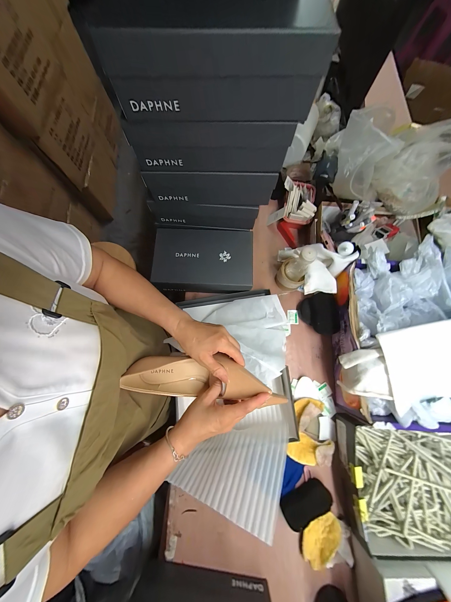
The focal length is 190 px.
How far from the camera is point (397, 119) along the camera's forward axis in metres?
0.764

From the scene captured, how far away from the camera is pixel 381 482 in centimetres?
46.1

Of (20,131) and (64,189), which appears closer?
(20,131)

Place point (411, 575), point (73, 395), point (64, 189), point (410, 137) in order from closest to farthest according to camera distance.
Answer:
point (73, 395)
point (411, 575)
point (410, 137)
point (64, 189)

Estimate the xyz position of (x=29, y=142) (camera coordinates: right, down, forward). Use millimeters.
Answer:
(-836, -676, 832)

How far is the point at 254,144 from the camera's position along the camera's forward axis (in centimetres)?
36.8

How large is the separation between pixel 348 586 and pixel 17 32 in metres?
1.939

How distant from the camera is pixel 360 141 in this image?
0.502 meters

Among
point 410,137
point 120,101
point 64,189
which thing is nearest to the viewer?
point 120,101

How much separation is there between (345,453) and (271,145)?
0.742m

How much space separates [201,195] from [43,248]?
14.31 inches

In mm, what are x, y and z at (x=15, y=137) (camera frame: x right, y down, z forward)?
(-868, -676, 806)

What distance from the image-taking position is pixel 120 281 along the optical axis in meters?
0.347

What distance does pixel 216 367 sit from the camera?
330 millimetres

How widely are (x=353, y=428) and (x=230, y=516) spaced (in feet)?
1.139

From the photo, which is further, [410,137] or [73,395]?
[410,137]

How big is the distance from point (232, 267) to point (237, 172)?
238mm

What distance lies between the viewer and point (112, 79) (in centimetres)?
26.1

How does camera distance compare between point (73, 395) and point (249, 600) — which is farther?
point (249, 600)

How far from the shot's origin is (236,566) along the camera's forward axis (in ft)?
1.586

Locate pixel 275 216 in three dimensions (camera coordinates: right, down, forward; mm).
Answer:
(184, -307, 711)

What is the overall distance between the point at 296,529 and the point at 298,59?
35.73 inches

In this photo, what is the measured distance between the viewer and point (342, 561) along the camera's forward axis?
18.67 inches
